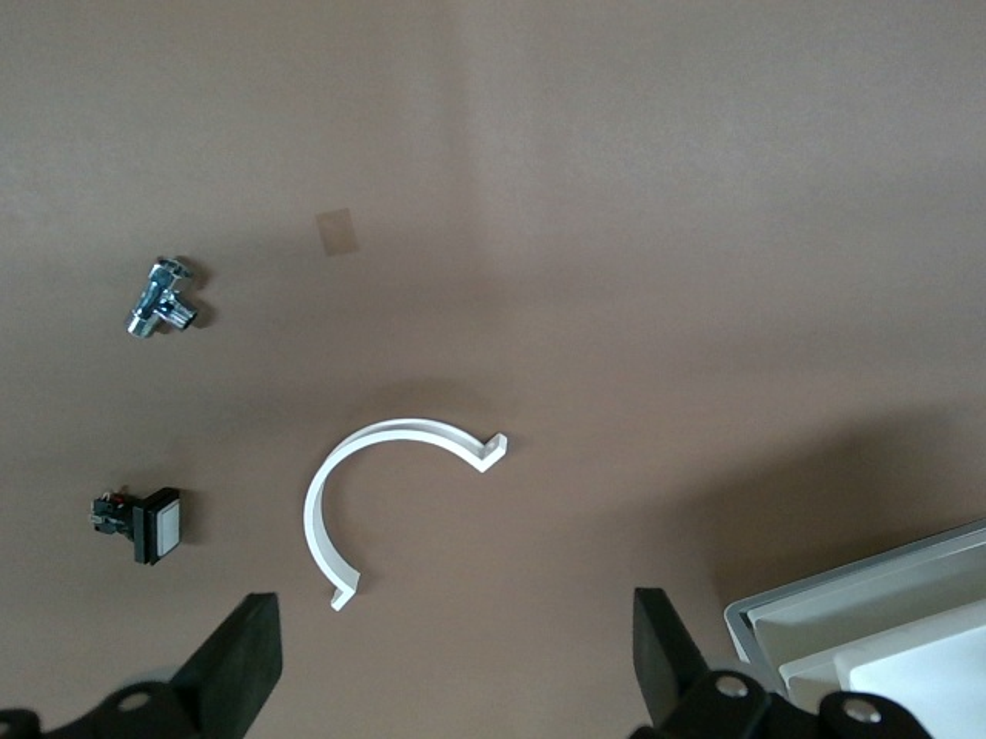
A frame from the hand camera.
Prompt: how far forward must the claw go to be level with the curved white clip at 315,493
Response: 0.28 meters.

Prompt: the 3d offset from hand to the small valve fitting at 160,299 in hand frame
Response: Left by 0.22 meters, up by 0.09 meters and forward by 0.25 meters.

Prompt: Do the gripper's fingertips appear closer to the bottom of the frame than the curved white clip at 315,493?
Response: Yes.

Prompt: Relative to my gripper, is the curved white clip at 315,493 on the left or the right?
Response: Left.

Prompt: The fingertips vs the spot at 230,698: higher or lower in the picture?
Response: Higher.

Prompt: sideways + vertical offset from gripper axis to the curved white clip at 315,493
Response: Left by 0.13 meters and down by 0.05 meters.

